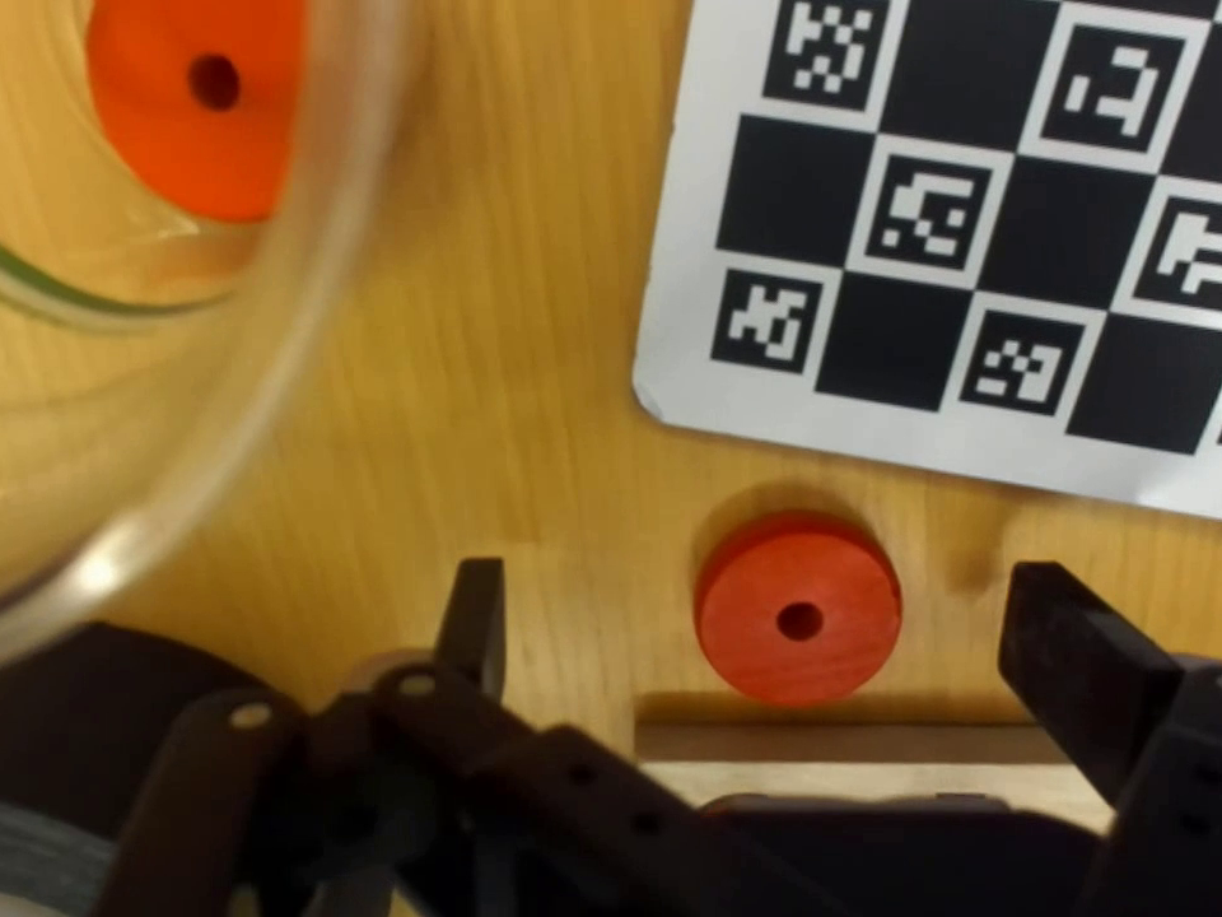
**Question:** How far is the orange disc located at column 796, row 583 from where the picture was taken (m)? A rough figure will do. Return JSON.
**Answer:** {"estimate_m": 0.16}

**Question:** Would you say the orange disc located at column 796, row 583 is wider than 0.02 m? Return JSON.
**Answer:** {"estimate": true}

